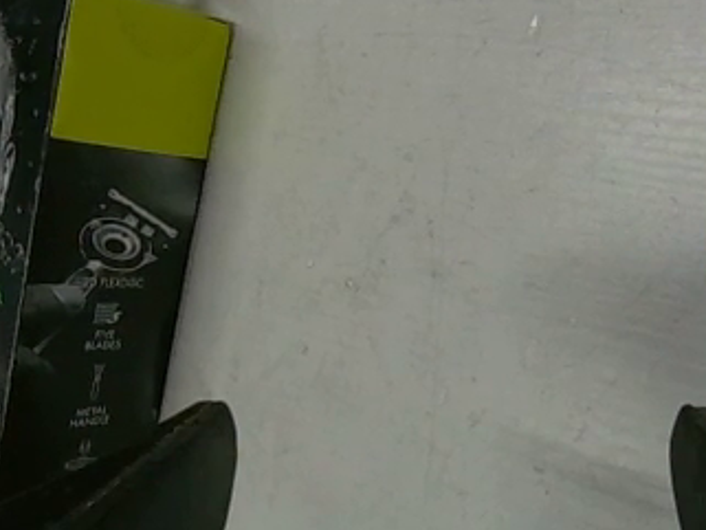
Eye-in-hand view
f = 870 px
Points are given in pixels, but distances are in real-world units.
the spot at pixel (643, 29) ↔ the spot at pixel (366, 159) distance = 9 cm.
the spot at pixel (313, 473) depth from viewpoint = 26 cm.
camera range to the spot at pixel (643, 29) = 19 cm.
